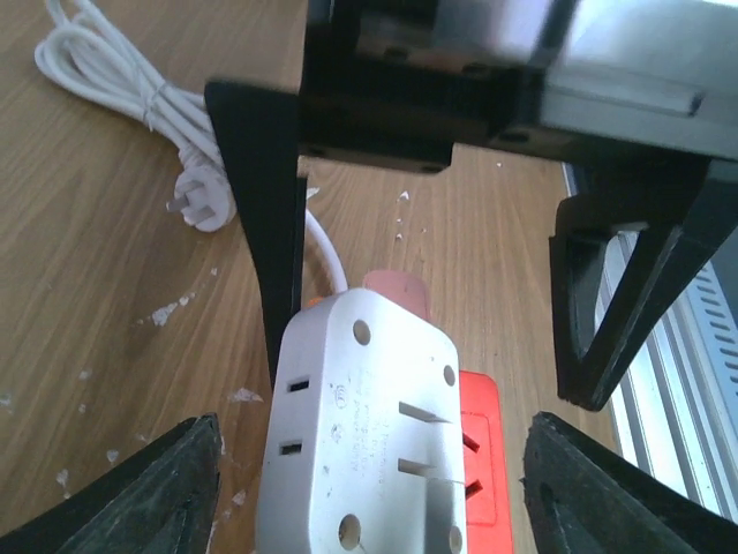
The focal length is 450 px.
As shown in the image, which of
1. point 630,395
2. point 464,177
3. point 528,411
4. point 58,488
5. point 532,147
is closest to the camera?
point 532,147

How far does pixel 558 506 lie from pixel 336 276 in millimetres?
183

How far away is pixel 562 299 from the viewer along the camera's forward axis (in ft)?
0.518

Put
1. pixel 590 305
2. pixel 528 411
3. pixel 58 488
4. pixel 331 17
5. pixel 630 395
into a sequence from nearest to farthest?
pixel 331 17 < pixel 590 305 < pixel 58 488 < pixel 528 411 < pixel 630 395

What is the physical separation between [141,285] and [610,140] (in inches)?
8.47

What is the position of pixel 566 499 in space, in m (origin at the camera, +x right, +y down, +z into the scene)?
(0.033, 0.036, 0.073)

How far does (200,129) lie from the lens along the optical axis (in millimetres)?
269

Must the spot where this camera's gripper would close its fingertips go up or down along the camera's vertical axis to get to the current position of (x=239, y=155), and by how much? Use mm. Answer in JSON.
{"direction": "up", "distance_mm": 62}

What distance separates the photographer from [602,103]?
0.346 ft

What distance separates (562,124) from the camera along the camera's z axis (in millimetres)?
104

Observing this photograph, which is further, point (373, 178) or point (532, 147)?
point (373, 178)

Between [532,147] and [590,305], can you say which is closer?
[532,147]

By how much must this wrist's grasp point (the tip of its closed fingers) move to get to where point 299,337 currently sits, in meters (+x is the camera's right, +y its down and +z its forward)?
(-0.016, -0.021, 0.008)

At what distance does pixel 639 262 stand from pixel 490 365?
0.146m

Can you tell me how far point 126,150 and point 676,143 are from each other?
0.278 m

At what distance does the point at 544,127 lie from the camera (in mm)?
104

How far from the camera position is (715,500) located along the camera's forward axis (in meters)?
0.256

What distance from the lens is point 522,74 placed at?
102 mm

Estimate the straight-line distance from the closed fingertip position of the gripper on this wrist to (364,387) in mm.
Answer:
12

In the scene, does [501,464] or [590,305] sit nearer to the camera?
[501,464]

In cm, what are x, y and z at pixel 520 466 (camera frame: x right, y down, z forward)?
(8.0, 9.7, 23.5)

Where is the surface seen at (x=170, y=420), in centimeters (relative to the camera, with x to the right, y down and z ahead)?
(-8.8, 6.2, 20.0)

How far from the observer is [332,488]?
0.276 feet

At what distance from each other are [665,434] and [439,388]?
232 mm

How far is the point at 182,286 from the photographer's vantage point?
0.235 m

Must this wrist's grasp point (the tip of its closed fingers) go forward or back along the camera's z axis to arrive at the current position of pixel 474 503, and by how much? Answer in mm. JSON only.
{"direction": "forward", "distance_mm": 30}

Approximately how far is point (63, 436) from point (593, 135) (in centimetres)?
21.9
